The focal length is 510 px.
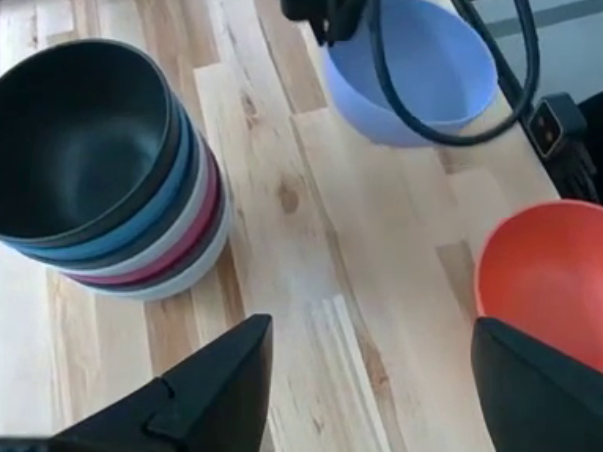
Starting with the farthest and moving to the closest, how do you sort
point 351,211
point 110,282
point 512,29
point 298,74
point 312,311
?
point 512,29 → point 298,74 → point 351,211 → point 312,311 → point 110,282

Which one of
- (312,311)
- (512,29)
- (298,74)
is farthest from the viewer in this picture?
(512,29)

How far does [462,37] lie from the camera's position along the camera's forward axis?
43.4 cm

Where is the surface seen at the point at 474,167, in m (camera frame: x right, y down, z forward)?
(0.175, -0.059, 0.506)

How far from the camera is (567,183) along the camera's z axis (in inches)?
18.61

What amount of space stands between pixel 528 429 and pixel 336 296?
0.38m

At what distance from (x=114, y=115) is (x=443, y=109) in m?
0.26

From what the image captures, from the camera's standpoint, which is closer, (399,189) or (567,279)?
(567,279)

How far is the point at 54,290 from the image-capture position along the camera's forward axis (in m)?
0.49

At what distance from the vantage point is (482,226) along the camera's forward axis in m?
0.48

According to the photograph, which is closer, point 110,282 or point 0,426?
point 110,282

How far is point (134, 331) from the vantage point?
1.510 feet

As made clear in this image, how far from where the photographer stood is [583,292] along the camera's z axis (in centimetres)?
42.2

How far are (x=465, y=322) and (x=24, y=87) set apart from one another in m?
0.38

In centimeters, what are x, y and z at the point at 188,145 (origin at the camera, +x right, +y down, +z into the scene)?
(-7.5, -5.3, 35.0)

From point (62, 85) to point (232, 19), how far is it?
1.039ft

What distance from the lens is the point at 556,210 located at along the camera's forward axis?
0.40m

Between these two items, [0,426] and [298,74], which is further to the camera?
[298,74]

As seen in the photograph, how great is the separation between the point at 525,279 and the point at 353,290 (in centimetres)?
15.1

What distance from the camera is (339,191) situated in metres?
0.51

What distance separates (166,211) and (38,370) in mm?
224

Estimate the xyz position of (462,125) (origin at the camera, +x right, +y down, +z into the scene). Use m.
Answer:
(0.126, -0.079, 0.395)

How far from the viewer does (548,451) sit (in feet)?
0.24
